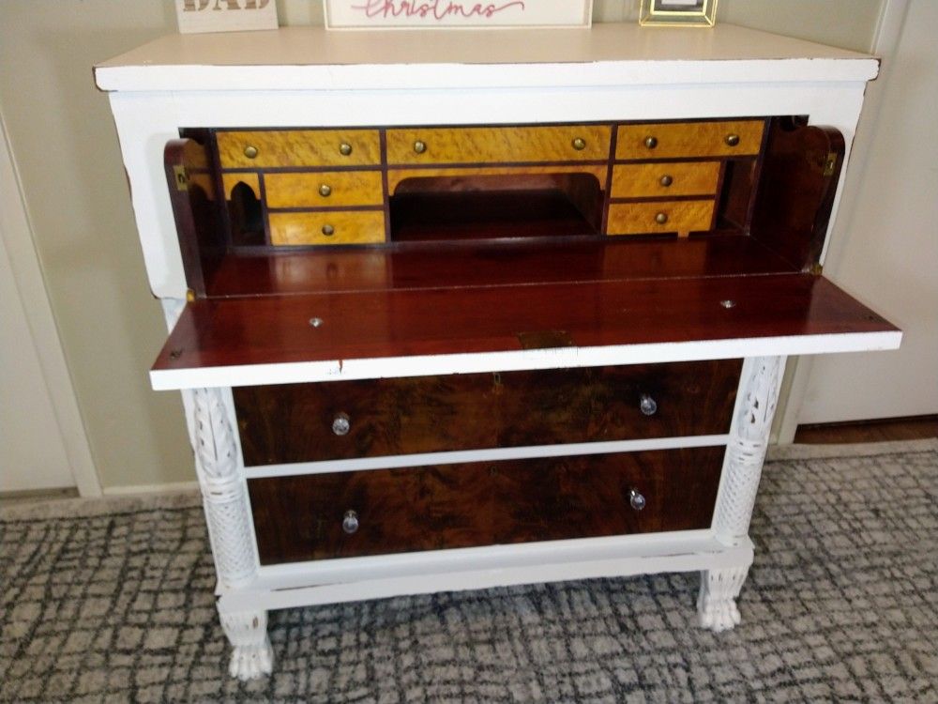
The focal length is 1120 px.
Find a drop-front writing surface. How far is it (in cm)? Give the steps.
Location: (485, 297)
Opposite edges: (170, 336), (823, 252)
Size in pixels = √((823 - 170)² + (336 - 252)²) = 658 px
Actual size ≈ 100.0 cm
Distance = focal length × actual size / size in pixels = 1120 × 100.0 / 658 = 170.2 cm
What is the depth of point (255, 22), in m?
1.841
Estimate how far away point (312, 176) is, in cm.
170.5
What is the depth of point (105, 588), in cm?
206.6
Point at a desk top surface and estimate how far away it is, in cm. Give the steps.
Location: (473, 57)
Opposite edges: (96, 68), (867, 57)
Size in pixels = √((867 - 96)² + (68 - 57)²) = 771 px
Actual size ≈ 112.2 cm
Distance = focal length × actual size / size in pixels = 1120 × 112.2 / 771 = 163.0 cm
